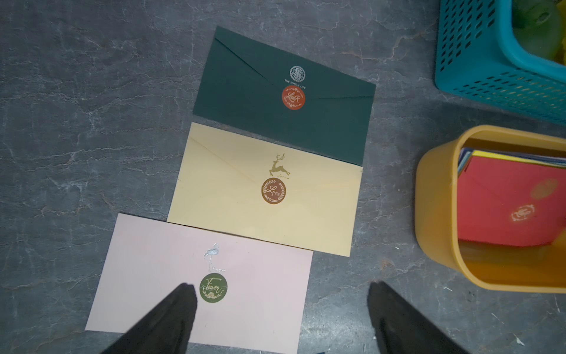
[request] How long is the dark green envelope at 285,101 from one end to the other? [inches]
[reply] Roughly 8.6 inches
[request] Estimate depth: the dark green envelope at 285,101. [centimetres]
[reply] Roughly 25.1 centimetres
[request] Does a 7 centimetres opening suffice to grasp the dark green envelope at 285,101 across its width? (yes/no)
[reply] No
